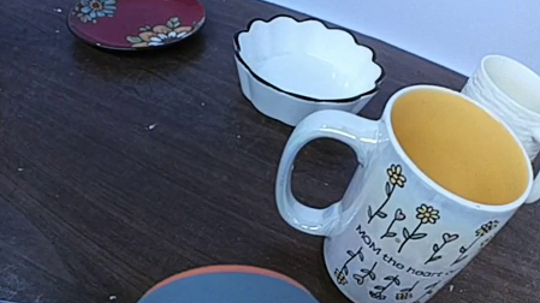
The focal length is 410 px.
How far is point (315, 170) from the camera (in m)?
0.318
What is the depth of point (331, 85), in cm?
38.3
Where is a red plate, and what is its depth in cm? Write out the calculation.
Position in the image: (134, 17)
Edge pixels: (67, 17), (205, 17)
Apparent size = 205 - 67 = 138 px
True size ≈ 15.7 cm
Distance from the camera = focal length · true size / apparent size = 410 · 15.7 / 138 = 46.6 cm
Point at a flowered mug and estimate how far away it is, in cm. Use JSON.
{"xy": [416, 235], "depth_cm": 17.2}
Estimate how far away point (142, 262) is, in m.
0.246
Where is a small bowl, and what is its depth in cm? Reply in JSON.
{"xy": [300, 66], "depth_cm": 40.2}
